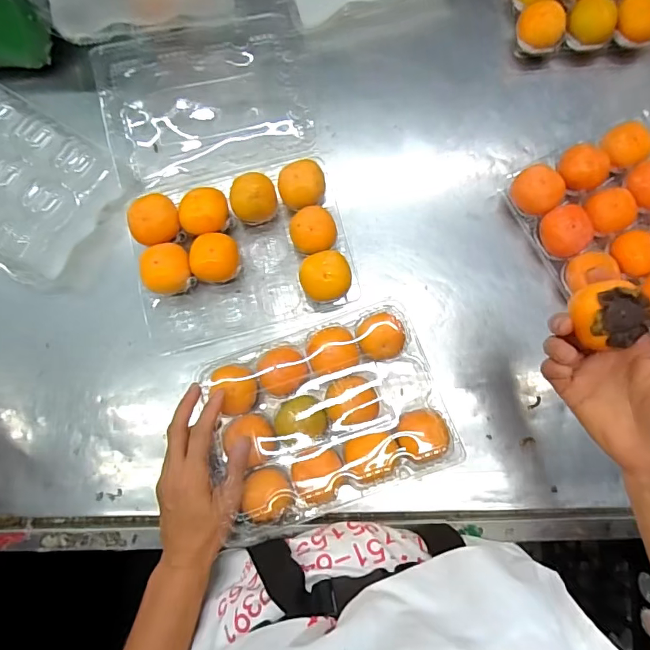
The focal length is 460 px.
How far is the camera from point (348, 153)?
0.52 metres

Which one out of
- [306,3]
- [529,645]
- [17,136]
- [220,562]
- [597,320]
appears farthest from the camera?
[306,3]

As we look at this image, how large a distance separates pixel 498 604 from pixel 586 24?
573mm

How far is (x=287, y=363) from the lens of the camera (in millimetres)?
440

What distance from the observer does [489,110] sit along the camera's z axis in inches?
20.74

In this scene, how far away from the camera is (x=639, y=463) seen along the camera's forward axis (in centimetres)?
32.5

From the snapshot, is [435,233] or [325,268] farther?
[435,233]

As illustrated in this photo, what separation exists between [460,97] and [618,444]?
1.323 ft

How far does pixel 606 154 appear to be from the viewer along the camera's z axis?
47.7 centimetres

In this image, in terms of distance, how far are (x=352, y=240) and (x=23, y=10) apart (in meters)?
0.42

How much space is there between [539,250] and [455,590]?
0.35 meters

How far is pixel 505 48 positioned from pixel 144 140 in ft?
1.42

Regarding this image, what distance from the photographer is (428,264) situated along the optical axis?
19.87 inches

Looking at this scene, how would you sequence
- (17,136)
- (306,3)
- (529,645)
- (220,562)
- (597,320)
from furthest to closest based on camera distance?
(306,3)
(17,136)
(220,562)
(597,320)
(529,645)

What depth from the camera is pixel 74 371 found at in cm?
49.6

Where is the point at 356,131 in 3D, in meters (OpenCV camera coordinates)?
(0.036, -0.222, 0.528)

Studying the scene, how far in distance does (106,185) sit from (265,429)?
324mm

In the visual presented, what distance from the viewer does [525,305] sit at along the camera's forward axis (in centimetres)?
49.4

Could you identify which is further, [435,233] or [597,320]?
[435,233]

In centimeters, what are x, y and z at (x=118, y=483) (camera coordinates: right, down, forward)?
(-21.4, 16.5, 47.6)

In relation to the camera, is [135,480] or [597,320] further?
[135,480]

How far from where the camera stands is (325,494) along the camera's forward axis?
15.57 inches

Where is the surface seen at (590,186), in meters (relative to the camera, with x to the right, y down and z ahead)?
(0.272, -0.142, 0.470)
